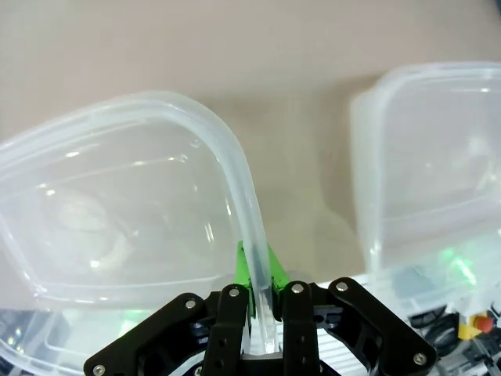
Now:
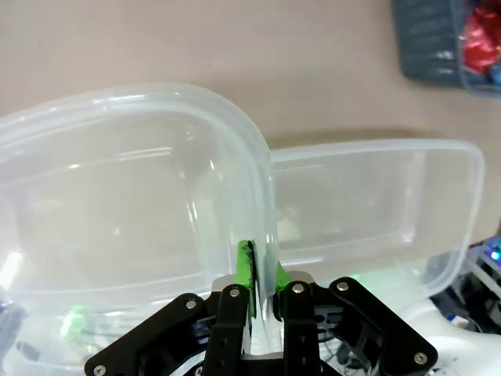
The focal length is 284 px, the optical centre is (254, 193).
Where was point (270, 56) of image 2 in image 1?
out of view
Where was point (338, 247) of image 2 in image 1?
[462, 207]
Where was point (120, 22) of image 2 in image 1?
out of view
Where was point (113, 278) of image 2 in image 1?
[198, 275]
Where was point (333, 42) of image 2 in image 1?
out of view
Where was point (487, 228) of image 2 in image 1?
out of view
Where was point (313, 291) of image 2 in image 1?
on the gripper
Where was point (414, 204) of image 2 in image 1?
out of view
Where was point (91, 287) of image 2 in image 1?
[165, 290]
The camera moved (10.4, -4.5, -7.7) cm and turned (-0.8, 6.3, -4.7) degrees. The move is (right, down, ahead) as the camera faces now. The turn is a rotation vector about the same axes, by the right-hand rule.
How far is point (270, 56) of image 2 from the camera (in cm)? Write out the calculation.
In image 1: out of view, so can't triangulate
Estimated depth ~ 30.1 cm
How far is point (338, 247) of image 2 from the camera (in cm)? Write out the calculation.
In image 1: (462, 207)
Lens distortion: too large to triangulate
Estimated depth ~ 39.2 cm
